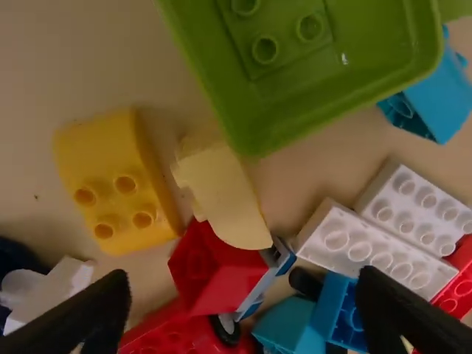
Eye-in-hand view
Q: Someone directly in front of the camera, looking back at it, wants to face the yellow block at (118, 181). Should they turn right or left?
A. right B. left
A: A.
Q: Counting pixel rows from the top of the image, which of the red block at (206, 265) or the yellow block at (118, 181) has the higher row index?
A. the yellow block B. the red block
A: B.
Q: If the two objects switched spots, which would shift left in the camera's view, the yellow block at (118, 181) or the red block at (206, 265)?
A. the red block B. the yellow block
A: A.
